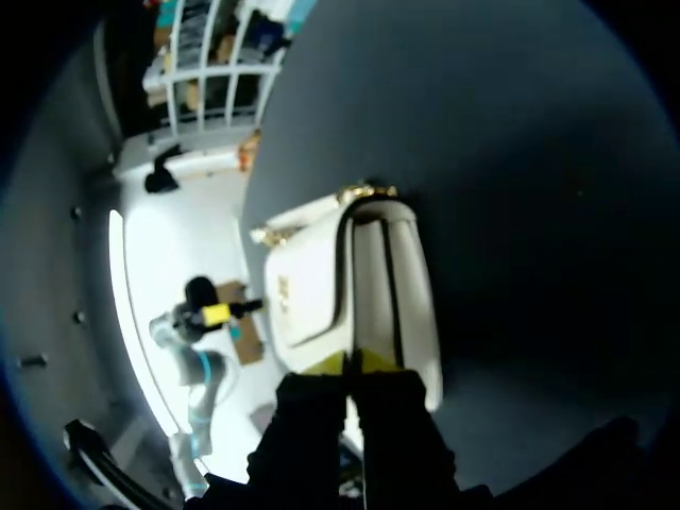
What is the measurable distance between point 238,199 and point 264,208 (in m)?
2.736

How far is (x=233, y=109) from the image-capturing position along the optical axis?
2.650 metres

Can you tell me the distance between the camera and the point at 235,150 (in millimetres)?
2723

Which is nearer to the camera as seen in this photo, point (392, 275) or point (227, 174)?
point (392, 275)

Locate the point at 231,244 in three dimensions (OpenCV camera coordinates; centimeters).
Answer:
(-148.1, -24.5, 252.8)

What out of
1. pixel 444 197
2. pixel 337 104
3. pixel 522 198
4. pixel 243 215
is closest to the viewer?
pixel 522 198

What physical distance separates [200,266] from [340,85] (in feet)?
9.074

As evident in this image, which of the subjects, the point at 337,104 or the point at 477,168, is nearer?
the point at 477,168

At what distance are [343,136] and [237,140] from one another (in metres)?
3.650

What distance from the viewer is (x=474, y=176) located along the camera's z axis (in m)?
0.084

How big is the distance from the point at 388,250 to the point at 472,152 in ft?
0.224

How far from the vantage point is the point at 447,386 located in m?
0.120

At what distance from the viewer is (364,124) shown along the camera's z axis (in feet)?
0.440

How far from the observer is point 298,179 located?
24.9 cm

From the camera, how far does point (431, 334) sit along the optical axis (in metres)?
0.116

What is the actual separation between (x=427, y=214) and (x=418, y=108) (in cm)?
5.9

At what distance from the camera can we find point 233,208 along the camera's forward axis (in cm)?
262.5

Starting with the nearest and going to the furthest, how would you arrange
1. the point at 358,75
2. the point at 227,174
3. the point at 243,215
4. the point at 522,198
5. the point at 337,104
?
the point at 522,198, the point at 358,75, the point at 337,104, the point at 243,215, the point at 227,174

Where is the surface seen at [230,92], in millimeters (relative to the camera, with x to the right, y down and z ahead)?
(-1554, -2214, 1978)

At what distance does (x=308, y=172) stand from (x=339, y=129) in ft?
0.237

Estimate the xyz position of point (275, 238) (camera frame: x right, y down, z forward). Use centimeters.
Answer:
(-8.5, -3.0, 24.7)

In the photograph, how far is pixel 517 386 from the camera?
7.8cm

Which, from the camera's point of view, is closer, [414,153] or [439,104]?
[439,104]
